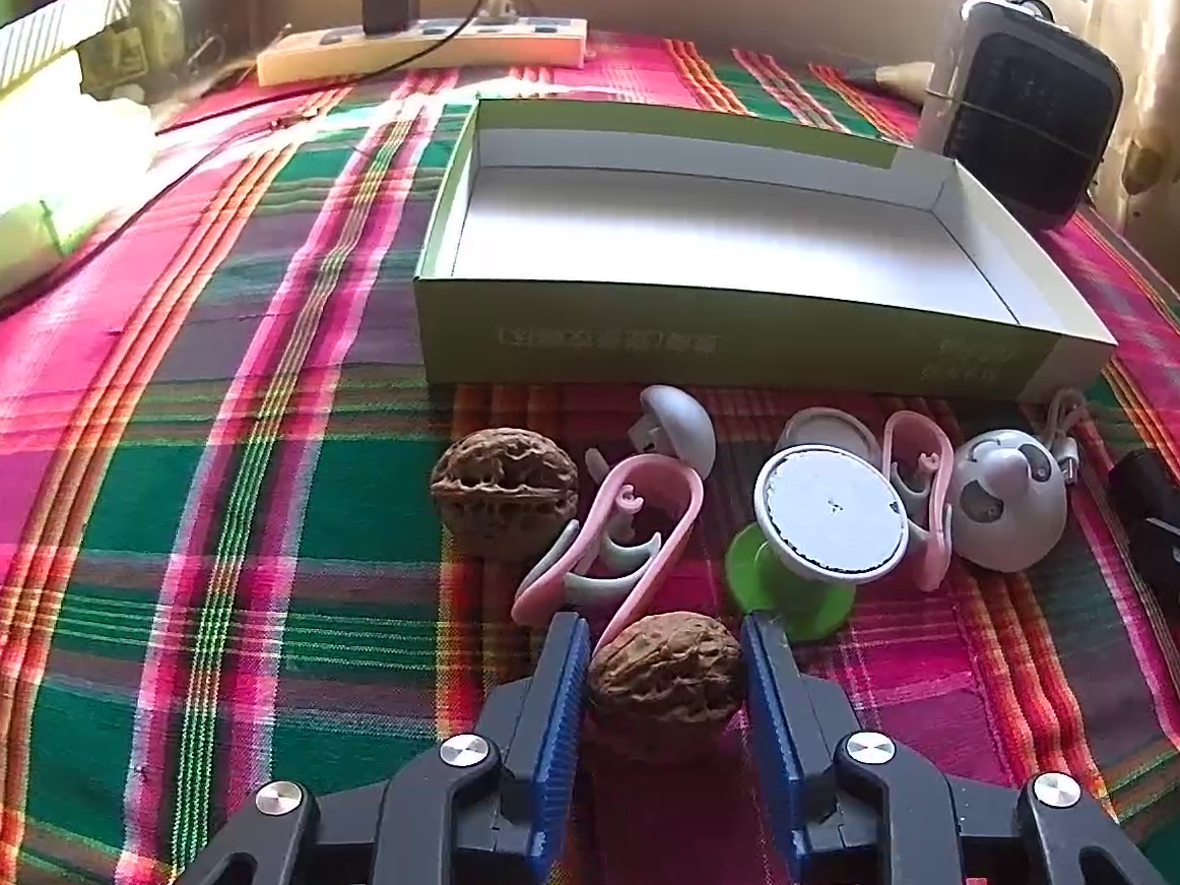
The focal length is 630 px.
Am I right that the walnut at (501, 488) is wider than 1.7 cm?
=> Yes.
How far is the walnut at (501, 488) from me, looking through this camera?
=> Around 12.5 cm.
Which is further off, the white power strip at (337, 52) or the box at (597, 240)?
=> The white power strip.
